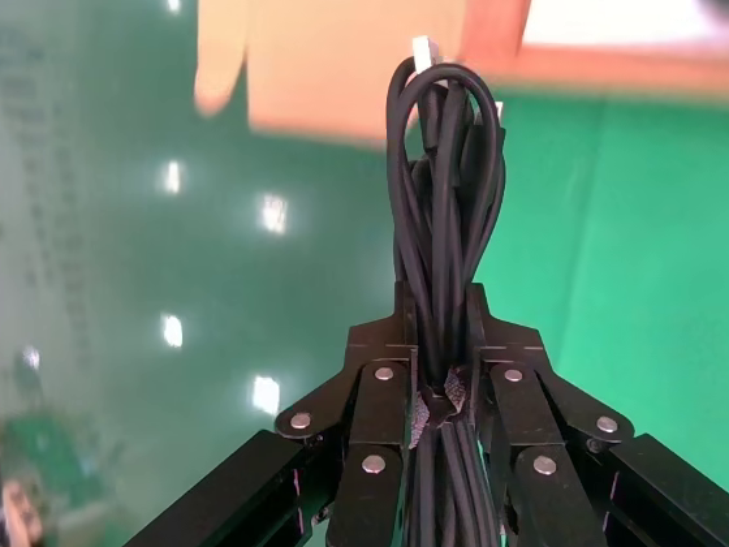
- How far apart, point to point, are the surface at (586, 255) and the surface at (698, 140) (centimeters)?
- 8.1 centimeters
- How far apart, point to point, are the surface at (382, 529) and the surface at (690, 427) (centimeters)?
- 26.9 centimeters
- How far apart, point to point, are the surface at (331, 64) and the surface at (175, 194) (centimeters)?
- 28.7 centimeters
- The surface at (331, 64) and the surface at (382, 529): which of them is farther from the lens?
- The surface at (331, 64)
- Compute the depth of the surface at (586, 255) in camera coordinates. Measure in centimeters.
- 30.8 centimeters
